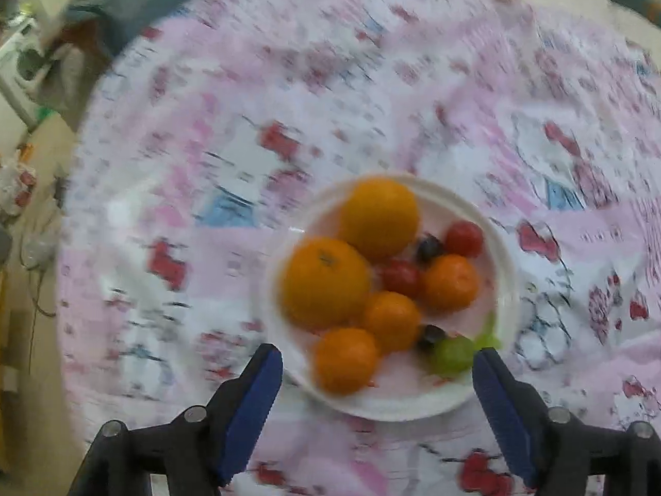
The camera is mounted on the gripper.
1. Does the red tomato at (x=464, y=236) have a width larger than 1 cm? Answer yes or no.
Yes.
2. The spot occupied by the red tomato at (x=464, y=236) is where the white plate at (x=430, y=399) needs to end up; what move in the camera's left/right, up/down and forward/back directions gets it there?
3.1 cm right / 11.3 cm up / 3.7 cm forward.
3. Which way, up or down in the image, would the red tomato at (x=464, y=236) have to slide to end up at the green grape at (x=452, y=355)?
Down.
